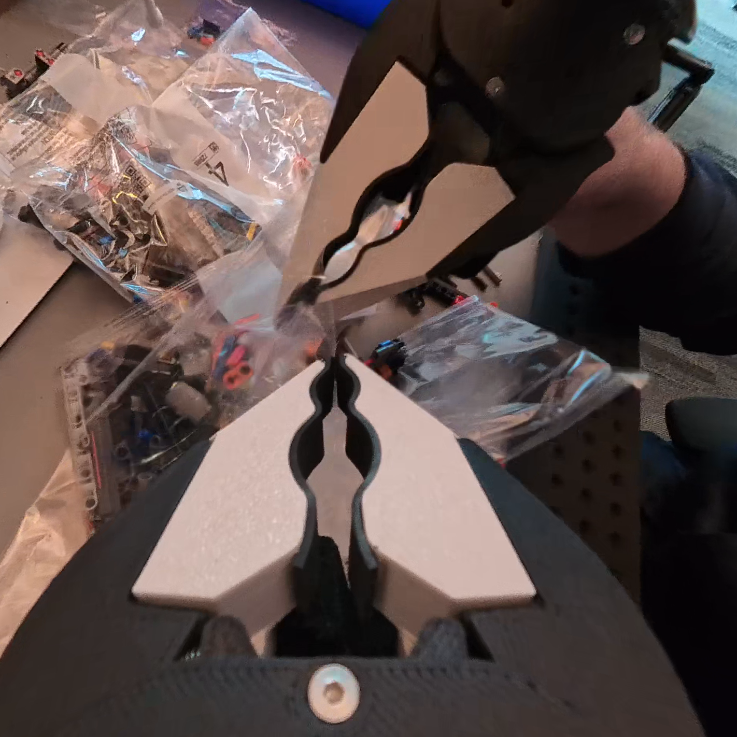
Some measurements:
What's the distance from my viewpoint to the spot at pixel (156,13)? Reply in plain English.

That's 0.345 m.

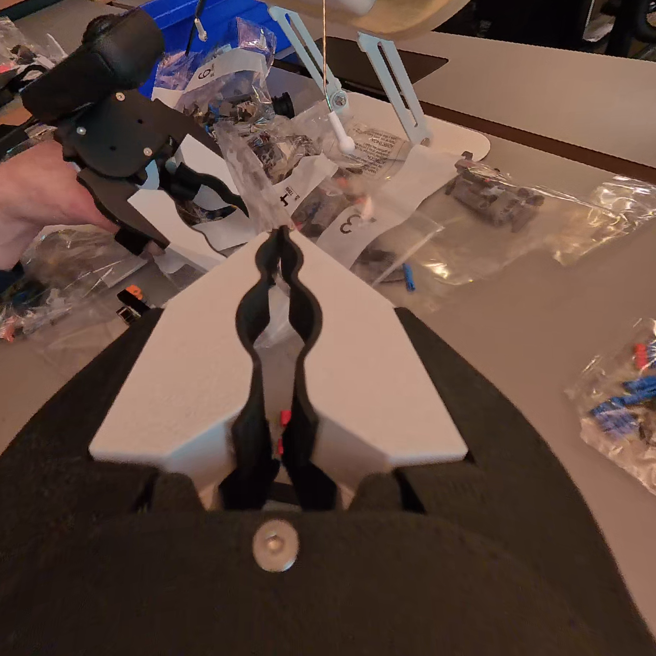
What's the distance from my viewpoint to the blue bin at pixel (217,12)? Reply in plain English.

That's 0.496 m.

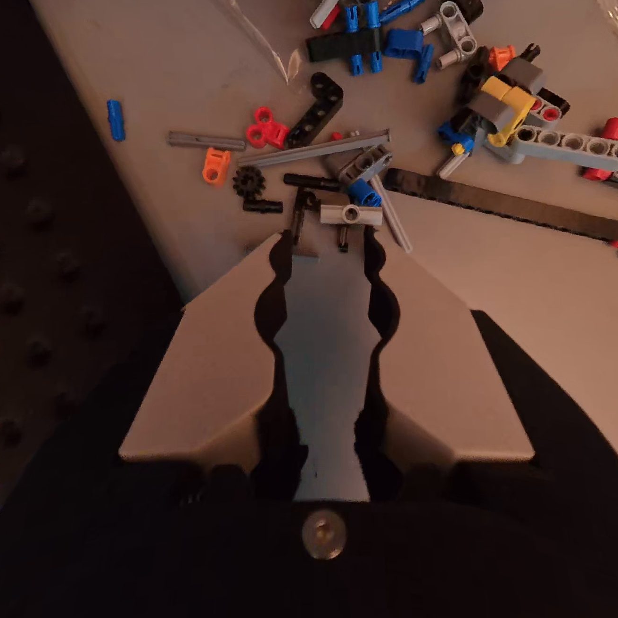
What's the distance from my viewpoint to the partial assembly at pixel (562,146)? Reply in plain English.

That's 0.128 m.

